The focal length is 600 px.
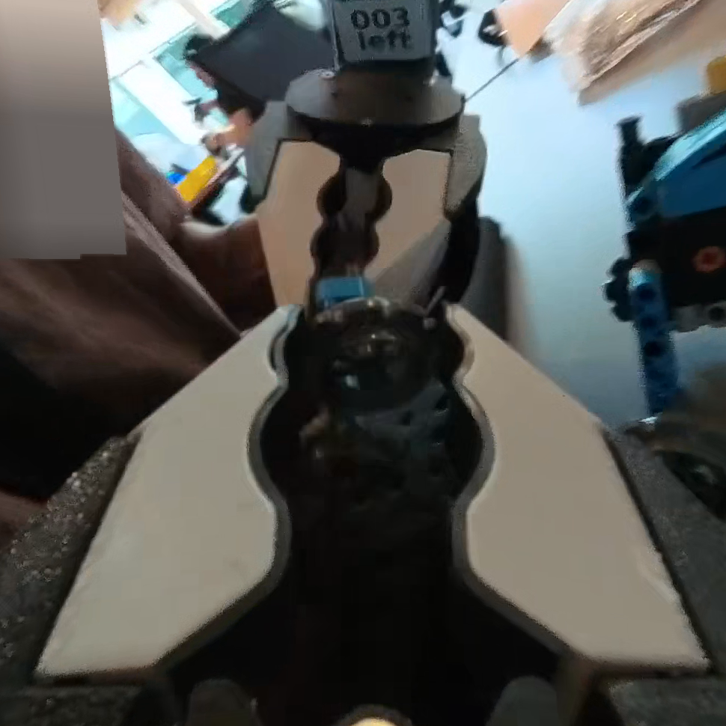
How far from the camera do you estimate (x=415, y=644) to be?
22.3 cm

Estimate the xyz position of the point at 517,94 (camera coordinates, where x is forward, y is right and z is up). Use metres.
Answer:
(0.632, 0.165, 0.280)

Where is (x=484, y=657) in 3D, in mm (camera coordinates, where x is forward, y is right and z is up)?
(72, 15, -36)

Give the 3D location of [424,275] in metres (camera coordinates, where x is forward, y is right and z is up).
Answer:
(0.195, 0.021, 0.028)

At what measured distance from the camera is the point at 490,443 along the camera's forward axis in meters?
0.091

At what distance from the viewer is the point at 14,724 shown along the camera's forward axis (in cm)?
5.8

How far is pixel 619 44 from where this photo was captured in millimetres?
492

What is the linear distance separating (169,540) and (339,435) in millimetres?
220

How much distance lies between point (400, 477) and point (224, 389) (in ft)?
0.658

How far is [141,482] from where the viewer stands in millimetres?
85

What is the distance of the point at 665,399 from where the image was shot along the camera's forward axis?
6.93 inches

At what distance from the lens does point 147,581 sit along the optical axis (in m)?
0.072

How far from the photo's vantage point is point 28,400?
25.4 centimetres

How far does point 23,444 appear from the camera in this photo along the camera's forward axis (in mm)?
251
